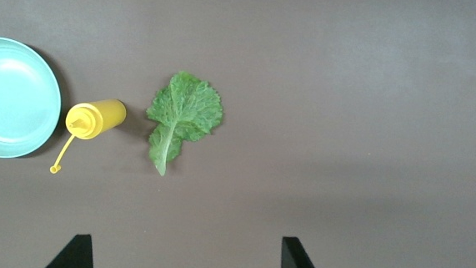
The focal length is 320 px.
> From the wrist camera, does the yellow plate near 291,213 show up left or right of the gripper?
No yellow plate in view, so I can't say.
